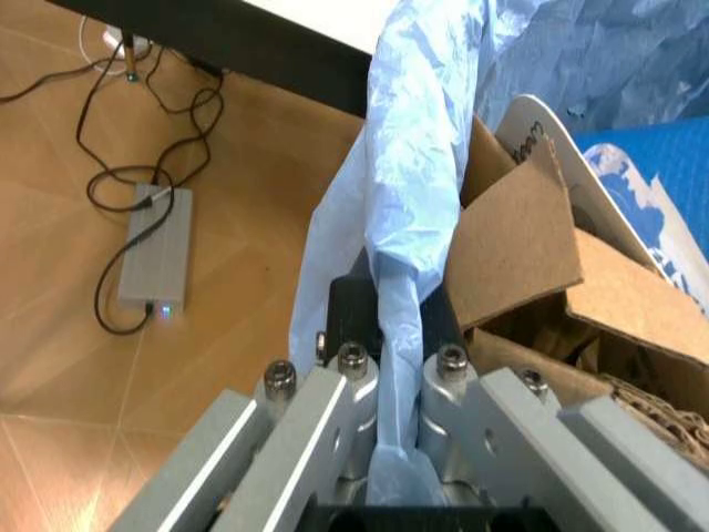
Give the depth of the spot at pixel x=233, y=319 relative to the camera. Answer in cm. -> 89.9 centimetres
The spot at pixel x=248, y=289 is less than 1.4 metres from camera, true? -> yes
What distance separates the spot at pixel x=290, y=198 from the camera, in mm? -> 1098 millimetres
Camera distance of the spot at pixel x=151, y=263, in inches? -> 33.4 inches
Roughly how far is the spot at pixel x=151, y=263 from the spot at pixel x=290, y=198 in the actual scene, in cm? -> 41.1 centimetres
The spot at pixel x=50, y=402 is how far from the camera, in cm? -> 71.3 centimetres
